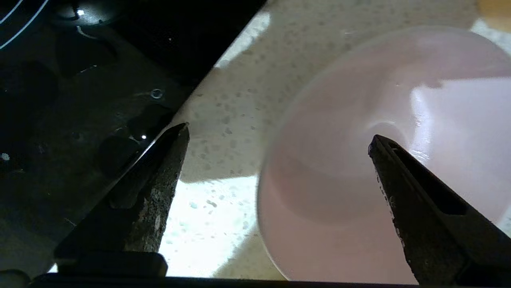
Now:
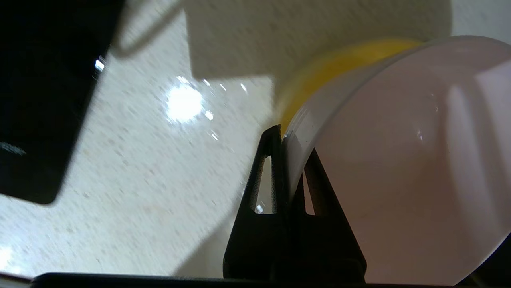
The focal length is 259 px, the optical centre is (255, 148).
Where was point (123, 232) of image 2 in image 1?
out of view
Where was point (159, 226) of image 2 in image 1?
out of view
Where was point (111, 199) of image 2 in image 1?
out of view
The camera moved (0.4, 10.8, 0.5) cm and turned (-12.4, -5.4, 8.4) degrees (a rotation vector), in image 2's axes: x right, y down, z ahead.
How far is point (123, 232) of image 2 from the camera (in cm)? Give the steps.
Same point in image 1: out of view, so can't triangulate
Estimated depth ~ 23.1 cm
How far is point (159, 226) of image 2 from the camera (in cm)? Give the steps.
Same point in image 1: out of view, so can't triangulate
Estimated depth ~ 23.3 cm
